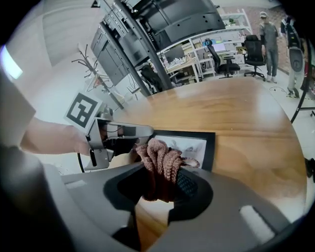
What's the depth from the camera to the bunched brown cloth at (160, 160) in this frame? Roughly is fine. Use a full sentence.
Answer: In this image, the depth of the bunched brown cloth at (160, 160) is roughly 8 cm.
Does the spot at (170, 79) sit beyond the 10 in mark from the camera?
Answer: Yep
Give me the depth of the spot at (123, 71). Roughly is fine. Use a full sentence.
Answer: The range from the camera to the spot at (123, 71) is 62 cm.
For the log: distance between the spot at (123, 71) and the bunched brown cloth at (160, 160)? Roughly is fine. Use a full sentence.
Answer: The straight-line distance between the spot at (123, 71) and the bunched brown cloth at (160, 160) is 86 cm.
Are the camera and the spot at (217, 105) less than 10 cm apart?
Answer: Nope
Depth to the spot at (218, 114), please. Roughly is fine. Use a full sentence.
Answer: From where the picture was taken, the spot at (218, 114) is about 15 cm away.
